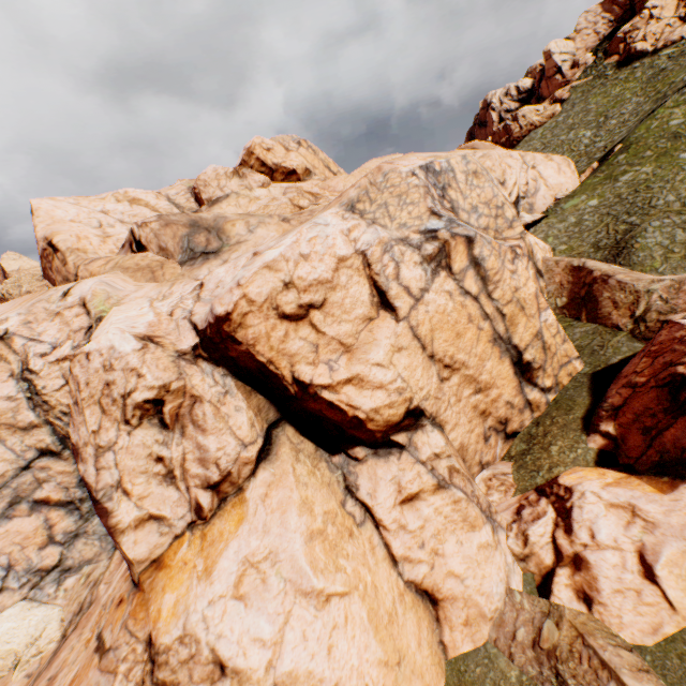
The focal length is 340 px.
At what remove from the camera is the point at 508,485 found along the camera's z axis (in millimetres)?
16328

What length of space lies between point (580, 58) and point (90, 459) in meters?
96.4

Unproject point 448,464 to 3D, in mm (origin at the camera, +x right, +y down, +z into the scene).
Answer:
(4314, 4971, 14016)

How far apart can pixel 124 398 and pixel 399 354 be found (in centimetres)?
1113

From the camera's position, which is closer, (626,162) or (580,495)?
(580,495)

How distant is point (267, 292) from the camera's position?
12867 mm

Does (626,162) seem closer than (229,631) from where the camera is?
No

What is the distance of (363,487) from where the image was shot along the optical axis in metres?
14.5

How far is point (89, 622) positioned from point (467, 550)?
16.3 m

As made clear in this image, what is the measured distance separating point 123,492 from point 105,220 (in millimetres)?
26139

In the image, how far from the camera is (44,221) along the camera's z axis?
26.1m

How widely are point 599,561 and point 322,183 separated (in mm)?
34837

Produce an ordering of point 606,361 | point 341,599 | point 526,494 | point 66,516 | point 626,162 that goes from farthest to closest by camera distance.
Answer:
point 626,162 → point 606,361 → point 66,516 → point 526,494 → point 341,599

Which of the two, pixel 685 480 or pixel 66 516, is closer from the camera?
pixel 685 480

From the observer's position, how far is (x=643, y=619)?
412 inches

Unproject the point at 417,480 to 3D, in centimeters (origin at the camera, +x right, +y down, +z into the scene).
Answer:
(303, 560, 1395)

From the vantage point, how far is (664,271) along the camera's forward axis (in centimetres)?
2153

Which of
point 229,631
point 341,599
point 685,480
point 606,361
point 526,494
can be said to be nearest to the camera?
point 229,631

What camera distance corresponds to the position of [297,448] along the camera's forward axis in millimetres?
15047

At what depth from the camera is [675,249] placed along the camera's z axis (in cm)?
2208

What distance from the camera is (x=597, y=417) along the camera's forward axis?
651 inches

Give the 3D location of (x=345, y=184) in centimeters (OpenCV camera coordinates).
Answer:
(26, -1515, 3288)

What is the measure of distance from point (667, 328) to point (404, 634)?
17467 millimetres
